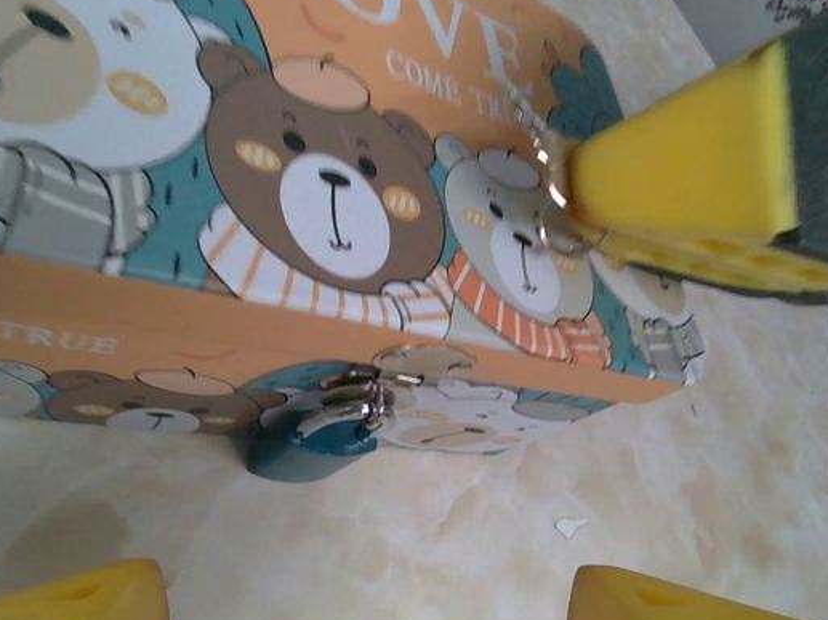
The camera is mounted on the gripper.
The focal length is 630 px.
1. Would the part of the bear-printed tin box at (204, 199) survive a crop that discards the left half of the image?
no
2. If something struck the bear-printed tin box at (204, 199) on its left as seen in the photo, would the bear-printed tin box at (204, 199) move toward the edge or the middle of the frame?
the middle
